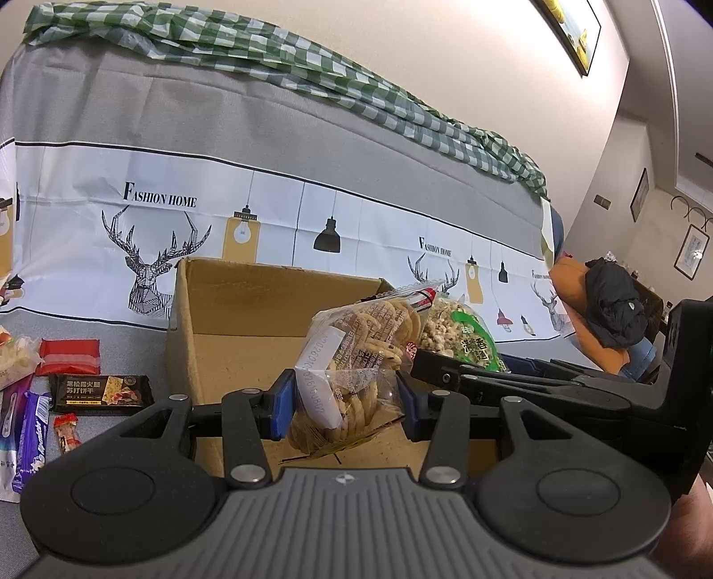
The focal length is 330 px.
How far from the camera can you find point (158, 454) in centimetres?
6.0

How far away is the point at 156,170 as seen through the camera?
437 millimetres

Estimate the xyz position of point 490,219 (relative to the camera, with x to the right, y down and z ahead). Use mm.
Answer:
(434, -237, 923)

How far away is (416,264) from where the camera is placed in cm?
74.8

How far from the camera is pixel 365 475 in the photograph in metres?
0.06

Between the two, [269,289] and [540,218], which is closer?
[269,289]

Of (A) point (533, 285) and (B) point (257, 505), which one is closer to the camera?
(B) point (257, 505)

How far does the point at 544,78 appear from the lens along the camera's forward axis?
0.97 metres

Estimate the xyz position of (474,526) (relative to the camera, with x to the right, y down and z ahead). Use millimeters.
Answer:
(22, 40, 45)

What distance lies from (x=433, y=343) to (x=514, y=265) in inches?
37.79

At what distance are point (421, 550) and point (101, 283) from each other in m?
0.52

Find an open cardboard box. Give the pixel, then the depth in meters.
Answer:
(231, 302), 0.372 meters

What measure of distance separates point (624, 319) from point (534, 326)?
46.5 cm

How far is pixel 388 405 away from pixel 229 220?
0.47 m

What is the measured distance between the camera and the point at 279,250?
580 mm

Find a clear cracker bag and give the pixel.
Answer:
(357,356)

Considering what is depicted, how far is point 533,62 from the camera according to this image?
90.7 cm

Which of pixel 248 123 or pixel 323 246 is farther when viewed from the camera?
pixel 323 246

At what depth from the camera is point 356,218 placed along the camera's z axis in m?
0.66
